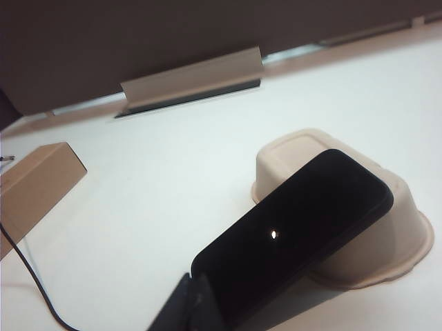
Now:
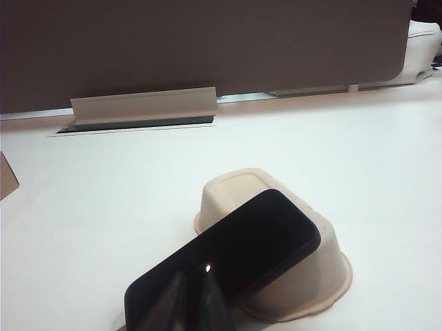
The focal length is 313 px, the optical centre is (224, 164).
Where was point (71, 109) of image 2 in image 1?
[123, 94]
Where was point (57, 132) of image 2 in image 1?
[114, 116]
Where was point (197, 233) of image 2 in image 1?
[255, 202]
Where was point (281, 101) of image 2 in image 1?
[333, 50]
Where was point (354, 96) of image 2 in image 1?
[420, 31]
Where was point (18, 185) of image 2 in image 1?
[86, 171]
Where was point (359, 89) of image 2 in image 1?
[425, 21]
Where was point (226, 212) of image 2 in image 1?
[283, 179]
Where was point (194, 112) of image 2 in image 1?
[240, 77]
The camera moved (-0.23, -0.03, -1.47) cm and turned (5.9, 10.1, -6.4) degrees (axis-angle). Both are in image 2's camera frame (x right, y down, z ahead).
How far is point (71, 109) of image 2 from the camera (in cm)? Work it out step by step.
Same point in image 1: (123, 94)
Lens distortion: small
Without the rotation = (123, 94) rotated by (-5.9, -10.1, 6.4) degrees = (68, 109)
Parallax in x = 68 - 71 = -3 px, too small to triangulate
Estimated depth: about 87.0 cm
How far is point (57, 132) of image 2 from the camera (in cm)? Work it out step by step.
Same point in image 1: (114, 116)
Lens distortion: small
Without the rotation = (114, 116) rotated by (-5.9, -10.1, 6.4) degrees = (54, 130)
Parallax in x = 54 - 57 = -3 px, too small to triangulate
Estimated depth: about 74.9 cm
